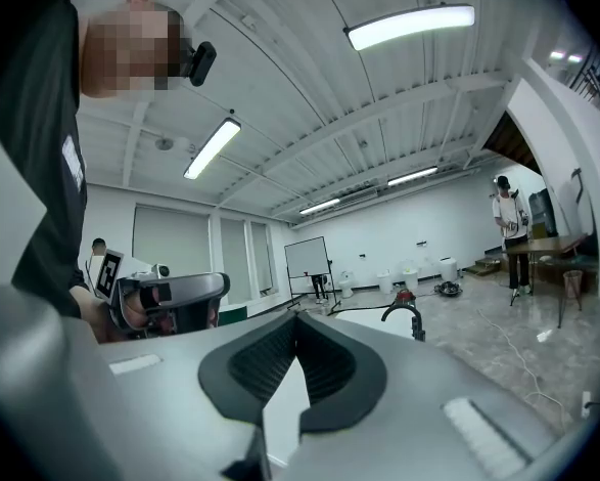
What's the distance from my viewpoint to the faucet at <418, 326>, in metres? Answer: About 0.627 metres.
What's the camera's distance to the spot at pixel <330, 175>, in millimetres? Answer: About 3340 millimetres.
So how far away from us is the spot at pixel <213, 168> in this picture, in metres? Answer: About 2.324 metres.
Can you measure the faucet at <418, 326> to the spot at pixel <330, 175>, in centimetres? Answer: About 333.8 centimetres.
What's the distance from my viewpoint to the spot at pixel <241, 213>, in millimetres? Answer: About 4217 millimetres.
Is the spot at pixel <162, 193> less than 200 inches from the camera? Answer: Yep.
